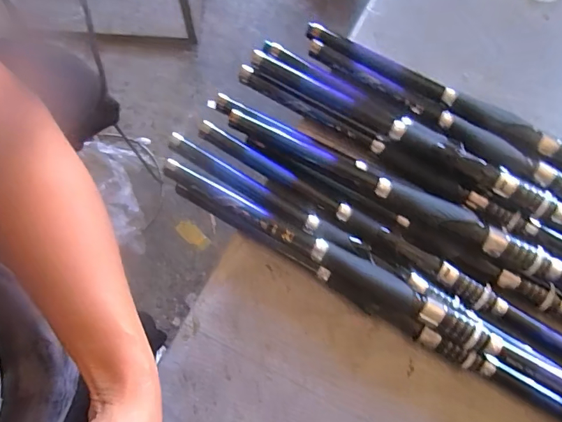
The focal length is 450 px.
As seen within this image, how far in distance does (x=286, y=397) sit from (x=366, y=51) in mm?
393

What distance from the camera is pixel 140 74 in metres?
1.436

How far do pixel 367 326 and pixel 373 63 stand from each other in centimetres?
30.3

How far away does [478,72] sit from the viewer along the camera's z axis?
541 mm

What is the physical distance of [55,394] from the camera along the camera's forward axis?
34.2 centimetres

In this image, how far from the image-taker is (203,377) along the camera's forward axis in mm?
419

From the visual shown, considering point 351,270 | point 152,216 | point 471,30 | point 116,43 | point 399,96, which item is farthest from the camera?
point 116,43

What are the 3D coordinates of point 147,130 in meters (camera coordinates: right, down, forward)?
(-0.406, -0.241, 1.390)

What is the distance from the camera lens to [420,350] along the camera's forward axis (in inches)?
16.97

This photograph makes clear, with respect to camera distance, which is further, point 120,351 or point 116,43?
point 116,43

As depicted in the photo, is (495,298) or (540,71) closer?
(495,298)

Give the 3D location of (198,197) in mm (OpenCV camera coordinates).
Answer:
(-83, -12, 456)

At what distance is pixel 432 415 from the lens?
0.412 metres

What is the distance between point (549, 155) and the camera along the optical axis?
486 mm

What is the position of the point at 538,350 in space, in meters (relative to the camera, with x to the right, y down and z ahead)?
(0.249, 0.136, 0.419)

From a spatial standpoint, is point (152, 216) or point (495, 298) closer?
point (495, 298)

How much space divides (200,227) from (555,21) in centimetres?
95.6

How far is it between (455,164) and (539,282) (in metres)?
0.142

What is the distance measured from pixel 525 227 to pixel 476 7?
0.980 feet

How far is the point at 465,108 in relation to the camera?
19.98 inches

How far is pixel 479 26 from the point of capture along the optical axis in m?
0.568

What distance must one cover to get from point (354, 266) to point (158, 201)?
993 mm

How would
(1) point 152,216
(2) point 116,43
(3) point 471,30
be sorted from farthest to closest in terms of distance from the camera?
(2) point 116,43
(1) point 152,216
(3) point 471,30
